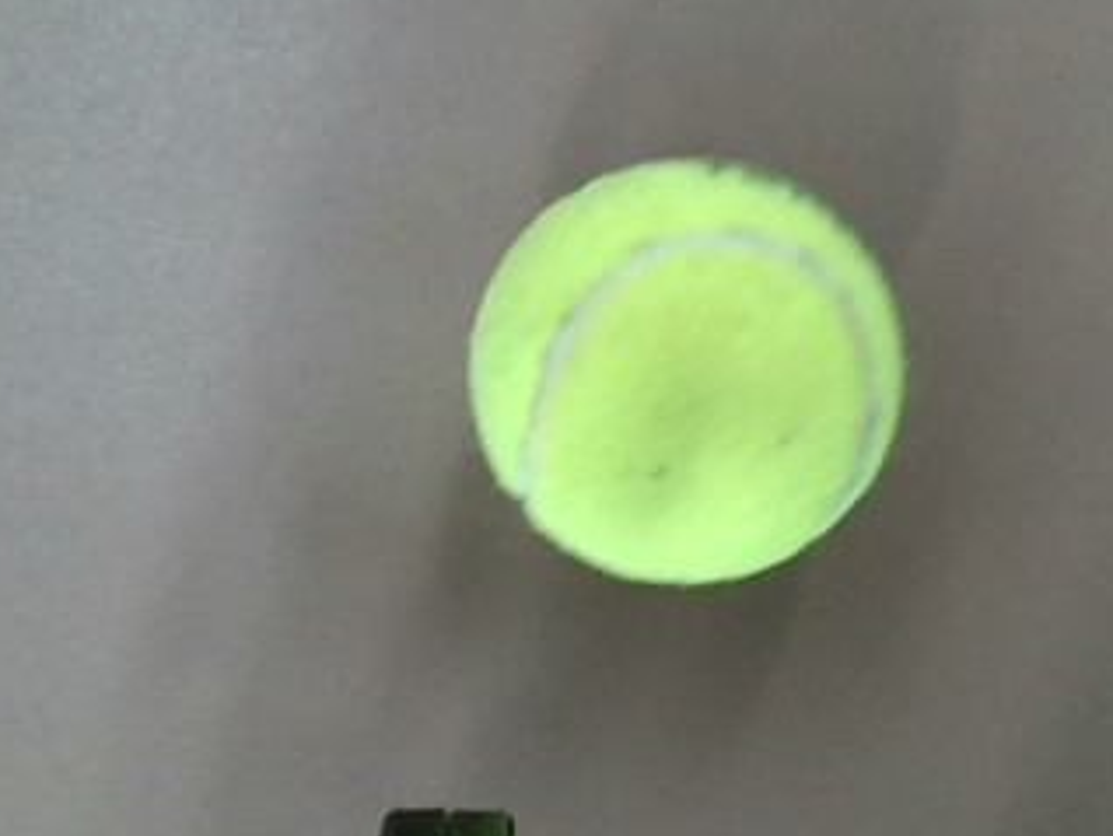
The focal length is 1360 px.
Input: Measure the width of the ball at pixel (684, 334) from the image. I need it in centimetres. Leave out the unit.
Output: 6.1
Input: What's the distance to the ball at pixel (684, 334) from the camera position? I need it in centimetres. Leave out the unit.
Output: 18.2
